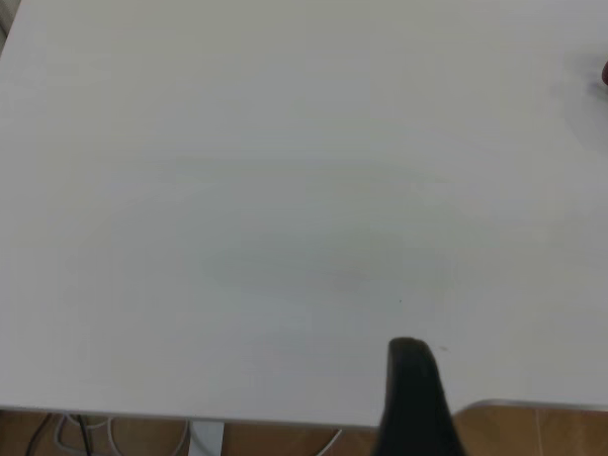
**Question:** Quick one: depth of point column 41, row 307? Use millimeters.
**Answer:** 491 millimeters

**Question:** Tell me how far it is between point column 41, row 307 and point column 10, row 186. Use millimeters.
**Answer:** 120 millimeters

**Question:** Camera-to-point column 185, row 29 range? Use millimeters.
**Answer:** 618 millimeters

**Question:** Which is farther from the spot the photo was taken from, point column 125, row 443 or point column 142, row 30?
**Answer:** point column 125, row 443

**Question:** depth of point column 105, row 186
Use millimeters.
**Answer:** 539 millimeters

**Question:** how far away is point column 125, row 443 from point column 185, row 29
Use millimeters.
**Answer:** 954 millimeters

